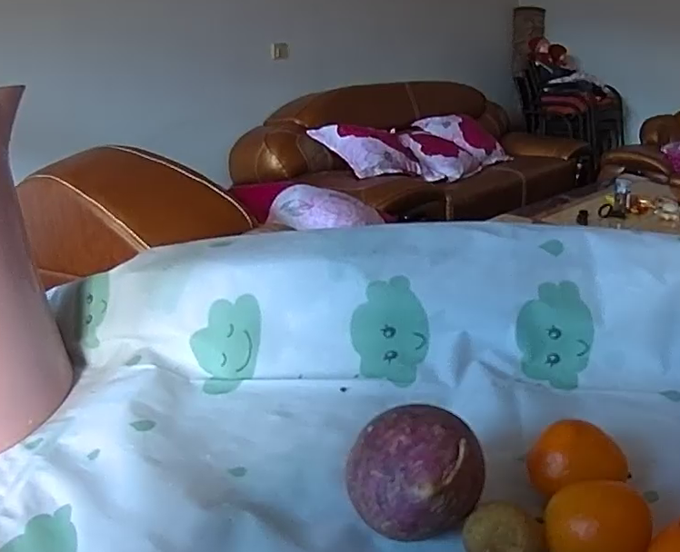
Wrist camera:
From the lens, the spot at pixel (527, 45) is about 161.2 inches away.
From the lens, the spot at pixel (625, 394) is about 10.4 inches away.
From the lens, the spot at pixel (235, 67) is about 102.8 inches away.
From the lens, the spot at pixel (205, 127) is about 101.4 inches away.
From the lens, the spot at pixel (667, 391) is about 10.3 inches away.
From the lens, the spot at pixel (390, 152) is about 95.6 inches away.
